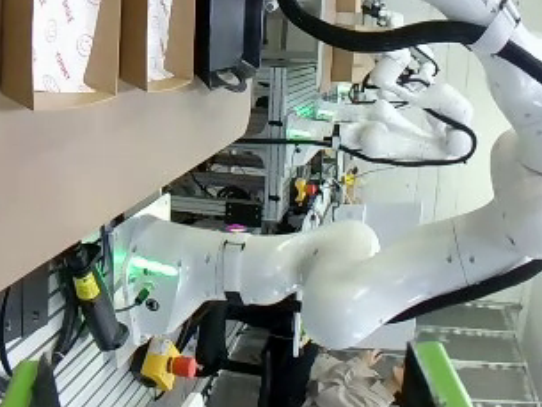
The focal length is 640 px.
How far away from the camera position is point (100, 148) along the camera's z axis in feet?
1.89

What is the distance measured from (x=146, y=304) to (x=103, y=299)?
0.16 meters

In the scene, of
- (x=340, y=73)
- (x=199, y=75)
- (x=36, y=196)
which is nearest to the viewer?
(x=36, y=196)

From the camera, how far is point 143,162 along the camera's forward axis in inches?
26.92

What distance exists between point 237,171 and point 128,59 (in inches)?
84.82

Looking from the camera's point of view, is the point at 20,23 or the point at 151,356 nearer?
the point at 20,23

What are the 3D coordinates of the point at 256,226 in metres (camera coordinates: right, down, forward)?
(-0.060, 0.099, 2.728)

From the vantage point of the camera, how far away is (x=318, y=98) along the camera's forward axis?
297.5cm

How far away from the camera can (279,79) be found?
2581mm

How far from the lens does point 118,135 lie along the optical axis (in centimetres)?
61.5

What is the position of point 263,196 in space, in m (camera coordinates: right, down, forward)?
(-0.028, -0.028, 2.609)

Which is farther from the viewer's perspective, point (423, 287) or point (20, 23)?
point (423, 287)

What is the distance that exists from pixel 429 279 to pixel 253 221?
185.3 centimetres

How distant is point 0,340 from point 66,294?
0.17 m

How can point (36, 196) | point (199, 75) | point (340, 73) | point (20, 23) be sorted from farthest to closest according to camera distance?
1. point (340, 73)
2. point (199, 75)
3. point (36, 196)
4. point (20, 23)

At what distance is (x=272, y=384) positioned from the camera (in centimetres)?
335.9

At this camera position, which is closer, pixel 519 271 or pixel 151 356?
pixel 519 271

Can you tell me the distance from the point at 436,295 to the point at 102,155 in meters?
0.54

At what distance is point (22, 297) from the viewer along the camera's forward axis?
0.70 metres

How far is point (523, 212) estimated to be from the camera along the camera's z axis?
29.60 inches

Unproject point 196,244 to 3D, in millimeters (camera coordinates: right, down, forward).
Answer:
(-117, 65, 1009)

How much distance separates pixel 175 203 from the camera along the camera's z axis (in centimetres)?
279.0

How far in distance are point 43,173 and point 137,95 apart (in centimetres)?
19.5
